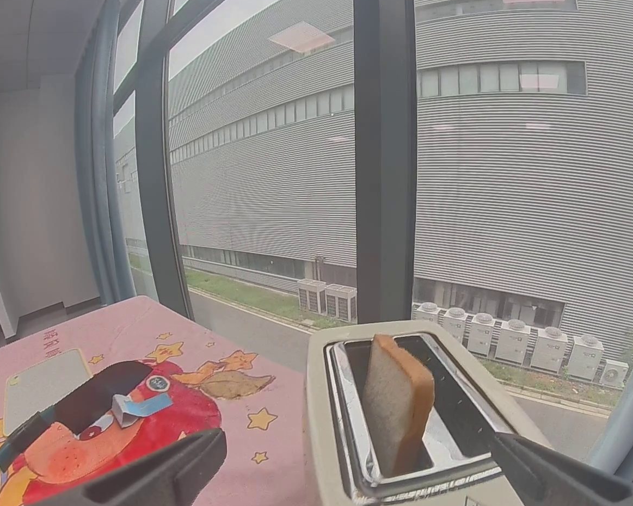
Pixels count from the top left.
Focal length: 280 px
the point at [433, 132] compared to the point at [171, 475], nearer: point at [171, 475]
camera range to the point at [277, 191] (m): 1.035
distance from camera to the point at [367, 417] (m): 0.156
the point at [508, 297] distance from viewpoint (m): 0.543
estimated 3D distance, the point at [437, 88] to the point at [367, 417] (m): 0.686
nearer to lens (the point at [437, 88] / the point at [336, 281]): point at [437, 88]
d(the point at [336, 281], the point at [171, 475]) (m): 0.873
